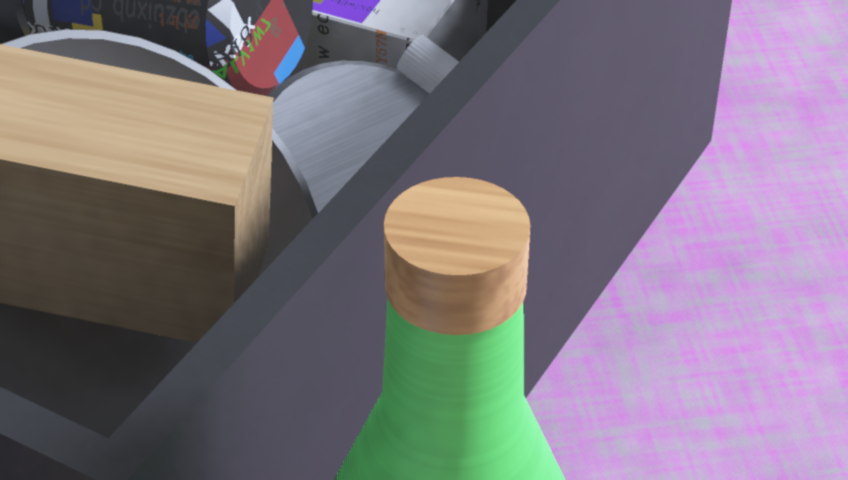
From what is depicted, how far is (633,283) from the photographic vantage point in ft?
2.262

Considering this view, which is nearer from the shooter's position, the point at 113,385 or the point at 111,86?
the point at 111,86

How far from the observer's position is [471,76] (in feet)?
1.648

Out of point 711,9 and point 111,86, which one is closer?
point 111,86

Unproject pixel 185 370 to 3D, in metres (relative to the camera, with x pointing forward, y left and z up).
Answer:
(0.418, 0.056, -0.031)

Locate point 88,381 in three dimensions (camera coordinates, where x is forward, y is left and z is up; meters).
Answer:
(0.564, 0.106, -0.045)

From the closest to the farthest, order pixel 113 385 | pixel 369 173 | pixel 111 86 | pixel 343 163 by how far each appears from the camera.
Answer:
1. pixel 369 173
2. pixel 111 86
3. pixel 113 385
4. pixel 343 163

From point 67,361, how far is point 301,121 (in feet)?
0.430

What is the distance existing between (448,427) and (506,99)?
0.521ft

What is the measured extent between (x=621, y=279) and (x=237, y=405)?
28.9 cm

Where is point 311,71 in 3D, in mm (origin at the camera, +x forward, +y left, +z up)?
(650, 41, 62)

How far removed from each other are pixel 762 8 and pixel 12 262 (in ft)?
1.394

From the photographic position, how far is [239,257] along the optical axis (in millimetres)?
513

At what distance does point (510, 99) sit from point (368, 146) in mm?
127

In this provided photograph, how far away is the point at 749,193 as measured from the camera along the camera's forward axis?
2.391 ft

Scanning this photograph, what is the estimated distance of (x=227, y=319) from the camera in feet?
1.413

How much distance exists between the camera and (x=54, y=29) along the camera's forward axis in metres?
0.646

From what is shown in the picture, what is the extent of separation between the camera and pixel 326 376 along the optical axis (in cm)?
47.2

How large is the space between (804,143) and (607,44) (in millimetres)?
198

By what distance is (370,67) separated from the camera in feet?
2.149

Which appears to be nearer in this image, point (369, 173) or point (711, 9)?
point (369, 173)

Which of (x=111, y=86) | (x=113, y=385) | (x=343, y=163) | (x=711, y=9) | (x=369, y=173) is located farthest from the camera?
(x=711, y=9)

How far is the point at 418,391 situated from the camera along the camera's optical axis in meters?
0.380
